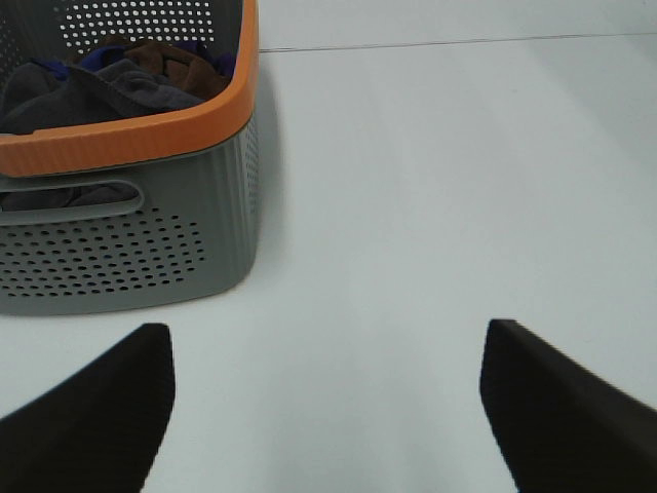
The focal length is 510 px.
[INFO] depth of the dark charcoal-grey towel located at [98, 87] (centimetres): 41.1
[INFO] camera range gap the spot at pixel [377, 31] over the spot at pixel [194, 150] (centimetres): 45.5
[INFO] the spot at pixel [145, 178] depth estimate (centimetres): 30.9
